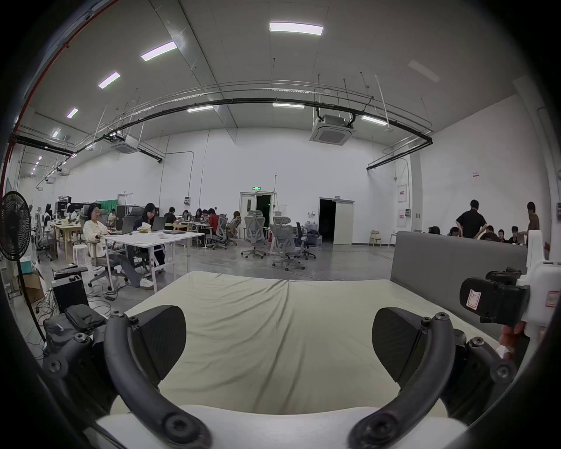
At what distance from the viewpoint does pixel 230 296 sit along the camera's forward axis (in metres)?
1.04

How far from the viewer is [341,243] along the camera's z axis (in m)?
7.39

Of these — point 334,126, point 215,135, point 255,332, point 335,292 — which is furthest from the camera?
point 215,135

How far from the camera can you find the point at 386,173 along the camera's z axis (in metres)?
7.24

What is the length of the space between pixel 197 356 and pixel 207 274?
3.364ft

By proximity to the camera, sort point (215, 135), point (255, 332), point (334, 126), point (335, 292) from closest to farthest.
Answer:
1. point (255, 332)
2. point (335, 292)
3. point (334, 126)
4. point (215, 135)

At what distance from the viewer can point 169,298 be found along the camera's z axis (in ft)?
2.79

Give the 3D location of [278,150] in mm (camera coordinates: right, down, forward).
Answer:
(-86, -3437, 7116)

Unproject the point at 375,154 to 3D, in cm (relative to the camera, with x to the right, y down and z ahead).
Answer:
(489.8, -365.0, 718.4)

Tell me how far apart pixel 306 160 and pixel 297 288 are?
6.93 meters

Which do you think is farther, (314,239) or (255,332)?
(314,239)

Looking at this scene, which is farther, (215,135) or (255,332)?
(215,135)

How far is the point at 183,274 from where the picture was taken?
249.6 centimetres

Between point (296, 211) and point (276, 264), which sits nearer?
point (276, 264)

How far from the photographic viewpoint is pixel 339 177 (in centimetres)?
723.5

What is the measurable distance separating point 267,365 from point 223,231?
15.336 feet

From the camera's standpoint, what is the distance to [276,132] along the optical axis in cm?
706.7

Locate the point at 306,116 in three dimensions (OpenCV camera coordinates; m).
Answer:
(1.101, -4.546, 5.927)

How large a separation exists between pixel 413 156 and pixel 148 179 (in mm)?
13531

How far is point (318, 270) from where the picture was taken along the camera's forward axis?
3.39 meters

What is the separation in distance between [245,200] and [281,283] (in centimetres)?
629.2

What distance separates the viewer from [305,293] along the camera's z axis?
1.19m

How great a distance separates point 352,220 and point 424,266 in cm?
675.9
